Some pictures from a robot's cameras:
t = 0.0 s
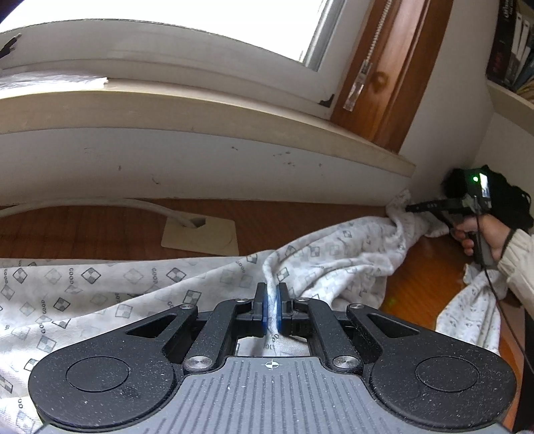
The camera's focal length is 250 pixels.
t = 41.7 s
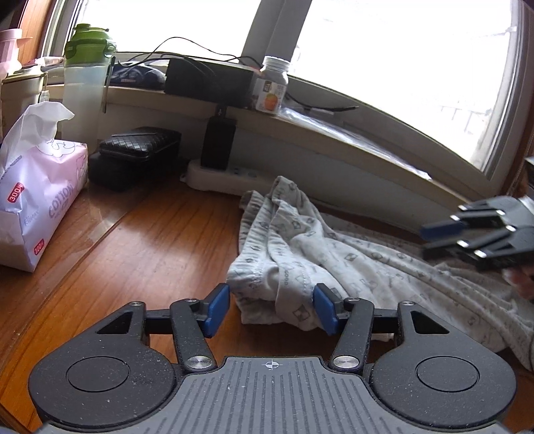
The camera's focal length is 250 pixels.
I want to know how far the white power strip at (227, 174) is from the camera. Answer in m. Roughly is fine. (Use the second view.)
It's 0.31 meters away.
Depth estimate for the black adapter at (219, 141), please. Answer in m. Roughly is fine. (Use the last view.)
It's about 0.29 meters away.
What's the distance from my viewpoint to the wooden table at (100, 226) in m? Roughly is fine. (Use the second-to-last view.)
I'd estimate 0.17 meters.
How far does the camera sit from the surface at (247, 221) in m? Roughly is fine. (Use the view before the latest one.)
The camera is 0.25 meters from the surface at (247, 221).
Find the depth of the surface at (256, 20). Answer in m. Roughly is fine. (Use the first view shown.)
0.26 meters or so.
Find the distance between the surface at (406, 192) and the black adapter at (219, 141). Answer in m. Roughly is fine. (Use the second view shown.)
My estimate is 0.29 meters.
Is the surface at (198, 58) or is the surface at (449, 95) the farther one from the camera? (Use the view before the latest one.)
The surface at (449, 95) is further away.
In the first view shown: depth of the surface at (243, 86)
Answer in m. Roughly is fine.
Maybe 0.29 meters.
